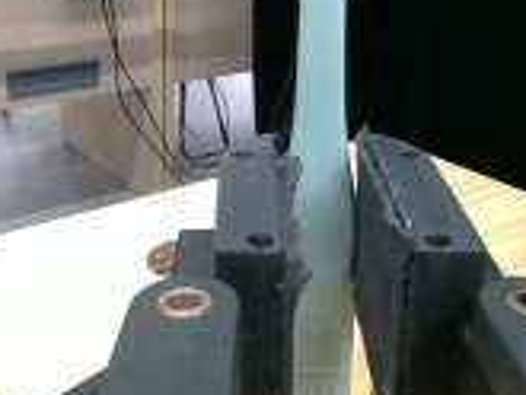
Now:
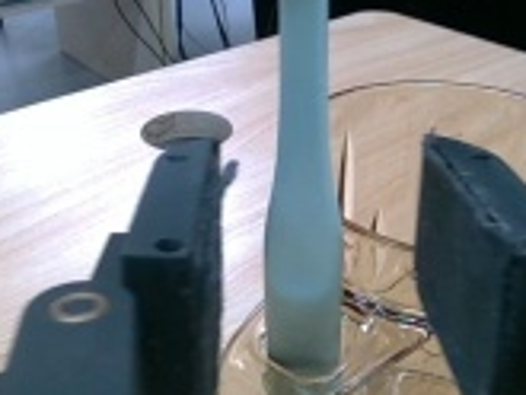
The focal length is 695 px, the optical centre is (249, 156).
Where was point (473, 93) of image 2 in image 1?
hidden
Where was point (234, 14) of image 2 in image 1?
[235, 113]
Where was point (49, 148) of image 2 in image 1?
[56, 271]
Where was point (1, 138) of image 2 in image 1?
[10, 259]
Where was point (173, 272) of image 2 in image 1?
on the gripper
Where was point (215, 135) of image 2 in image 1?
hidden
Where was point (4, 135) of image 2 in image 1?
[13, 255]
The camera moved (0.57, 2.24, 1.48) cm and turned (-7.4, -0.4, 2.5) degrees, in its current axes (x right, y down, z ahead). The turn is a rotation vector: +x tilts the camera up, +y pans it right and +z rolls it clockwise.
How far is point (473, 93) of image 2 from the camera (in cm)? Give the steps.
Match in image 1: hidden, so can't triangulate
Depth by eye ≈ 17.9 cm
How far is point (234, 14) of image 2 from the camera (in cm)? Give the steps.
Match in image 1: (235, 113)
Lens distortion: small
Corrected for the turn = (235, 113) rotated by (7.4, 0.4, -2.5) degrees = (236, 22)
Shift in y = 22 − 14 = 8 px, too small to triangulate
Depth by eye ≈ 190.2 cm
